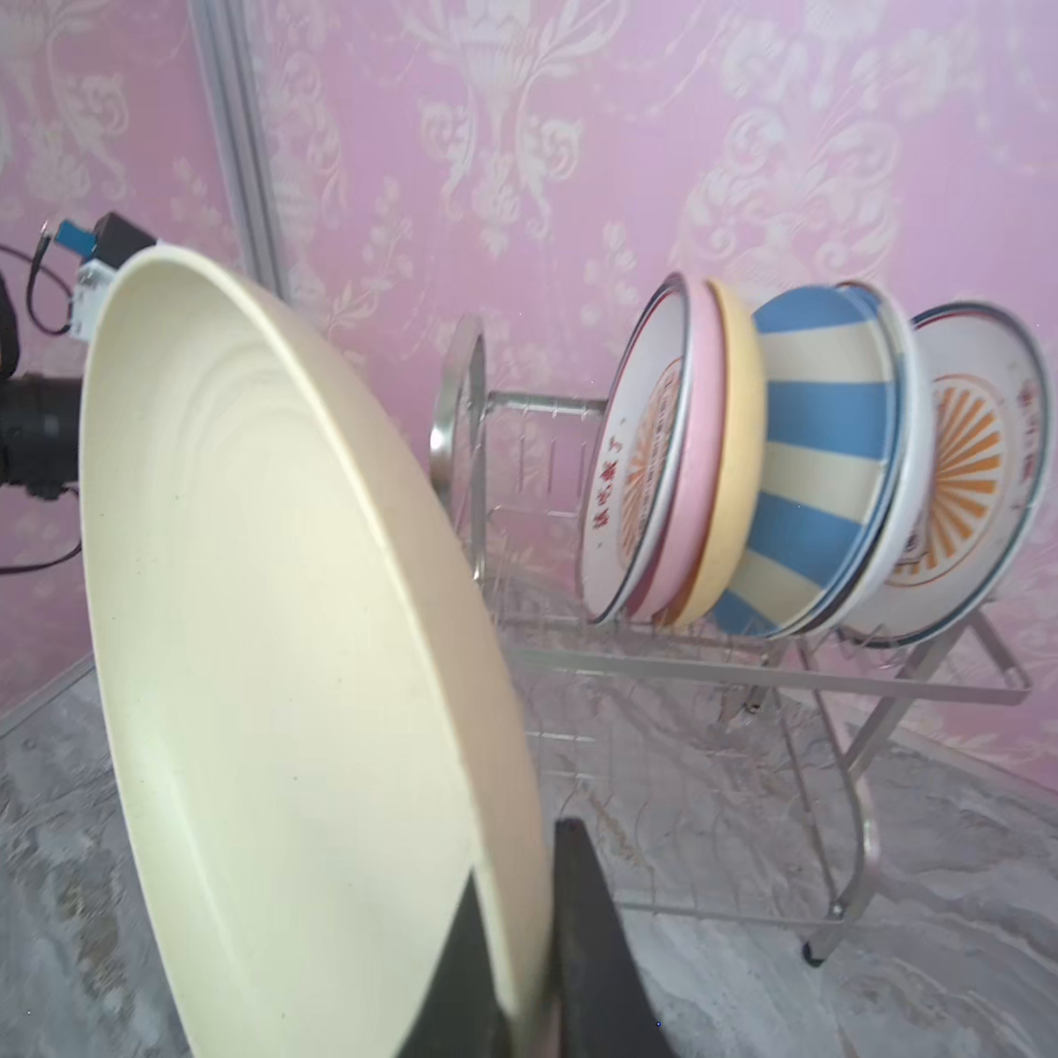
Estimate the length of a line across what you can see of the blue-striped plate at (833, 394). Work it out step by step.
Physical size ≈ 17.6 cm
Edges: (791, 630), (838, 291)
Size in pixels = √((838 − 791)² + (630 − 291)²) = 342 px
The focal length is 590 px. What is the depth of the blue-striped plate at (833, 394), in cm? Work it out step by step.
Distance from the camera = focal length × physical size / size in pixels = 590 × 17.6 / 342 = 30.4 cm
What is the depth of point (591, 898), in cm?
7.2
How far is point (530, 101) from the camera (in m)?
0.542
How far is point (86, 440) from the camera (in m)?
0.165
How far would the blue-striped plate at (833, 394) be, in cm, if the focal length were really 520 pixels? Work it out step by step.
Distance from the camera = focal length × physical size / size in pixels = 520 × 17.6 / 342 = 26.8 cm
